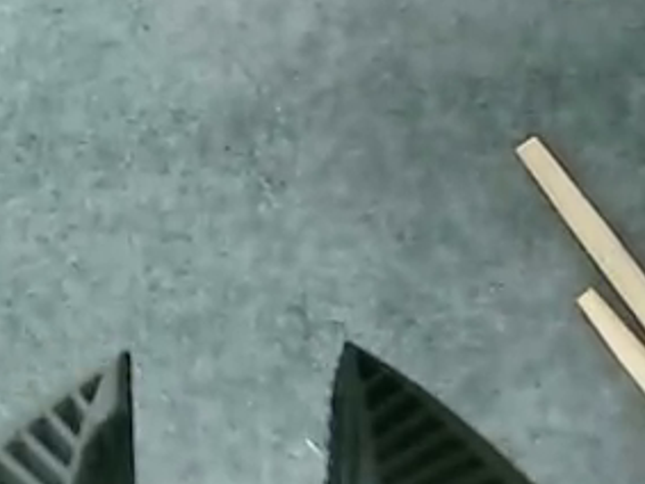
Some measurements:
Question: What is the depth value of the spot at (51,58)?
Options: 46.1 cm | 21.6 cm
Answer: 21.6 cm

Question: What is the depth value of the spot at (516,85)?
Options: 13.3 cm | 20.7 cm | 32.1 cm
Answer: 20.7 cm

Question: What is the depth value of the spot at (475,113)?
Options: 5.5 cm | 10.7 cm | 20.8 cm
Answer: 20.8 cm

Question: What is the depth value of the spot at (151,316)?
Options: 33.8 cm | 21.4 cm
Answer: 21.4 cm

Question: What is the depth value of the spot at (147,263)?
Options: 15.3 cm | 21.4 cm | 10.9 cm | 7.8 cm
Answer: 21.4 cm

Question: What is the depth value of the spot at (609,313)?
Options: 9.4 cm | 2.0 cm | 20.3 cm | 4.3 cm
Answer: 20.3 cm

